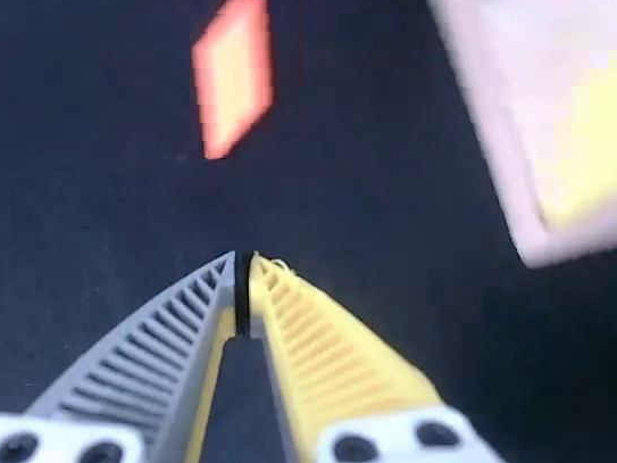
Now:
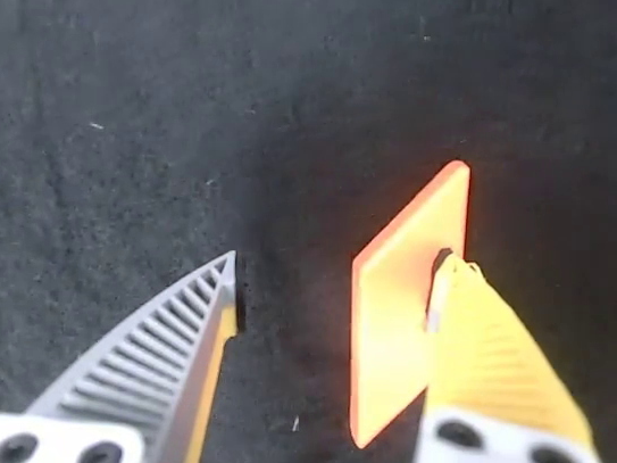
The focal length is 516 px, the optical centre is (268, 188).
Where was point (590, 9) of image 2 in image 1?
out of view
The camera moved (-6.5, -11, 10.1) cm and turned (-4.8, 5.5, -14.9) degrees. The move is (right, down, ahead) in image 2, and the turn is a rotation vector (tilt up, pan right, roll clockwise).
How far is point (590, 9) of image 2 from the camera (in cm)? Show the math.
In image 1: out of view, so can't triangulate
Depth by eye ≈ 10.4 cm
